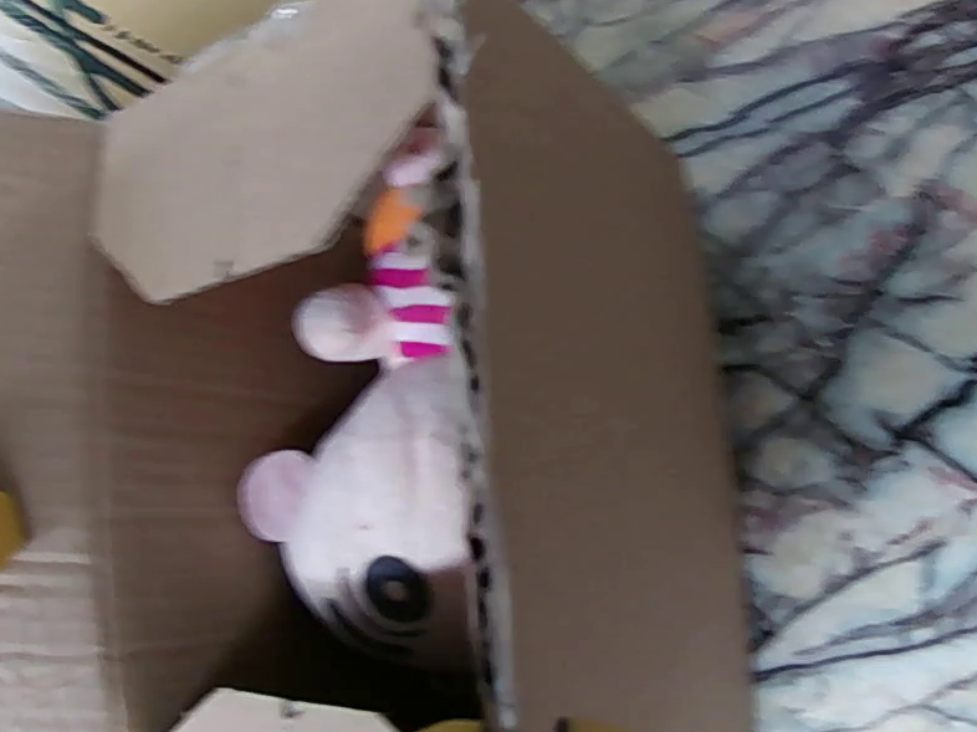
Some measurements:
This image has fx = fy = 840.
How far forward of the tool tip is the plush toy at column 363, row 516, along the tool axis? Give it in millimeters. Estimated 111mm.
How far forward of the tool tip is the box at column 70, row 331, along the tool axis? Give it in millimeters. Estimated 117mm.
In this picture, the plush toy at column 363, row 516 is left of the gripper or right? Going by the photo, left.
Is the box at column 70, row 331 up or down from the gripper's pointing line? The gripper should go down.
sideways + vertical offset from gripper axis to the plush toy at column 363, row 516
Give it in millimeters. Go 49mm left and 80mm down.
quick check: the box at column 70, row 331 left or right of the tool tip The box at column 70, row 331? left.
